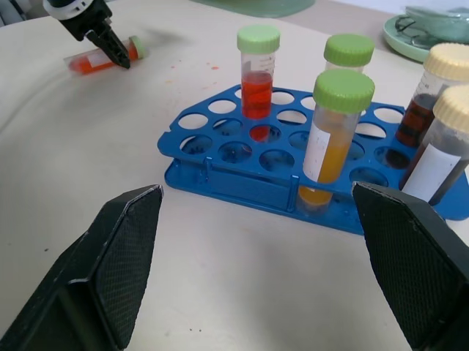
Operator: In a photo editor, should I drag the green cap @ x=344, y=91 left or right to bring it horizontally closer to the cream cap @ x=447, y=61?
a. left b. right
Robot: b. right
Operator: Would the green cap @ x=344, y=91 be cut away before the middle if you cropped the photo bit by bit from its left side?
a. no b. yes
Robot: a. no
